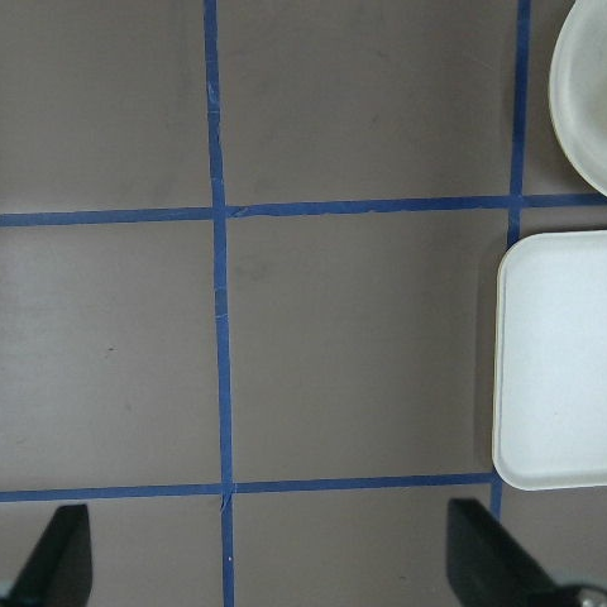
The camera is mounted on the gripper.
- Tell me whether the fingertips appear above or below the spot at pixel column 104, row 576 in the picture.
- Above.
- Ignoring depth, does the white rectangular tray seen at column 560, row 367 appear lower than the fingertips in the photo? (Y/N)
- N.
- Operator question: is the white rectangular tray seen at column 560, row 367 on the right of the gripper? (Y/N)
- Y
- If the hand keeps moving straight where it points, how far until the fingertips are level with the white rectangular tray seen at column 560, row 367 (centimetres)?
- Approximately 33.6 cm.
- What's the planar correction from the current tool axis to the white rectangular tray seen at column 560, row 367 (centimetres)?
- Right 27.4 cm and down 3.3 cm.
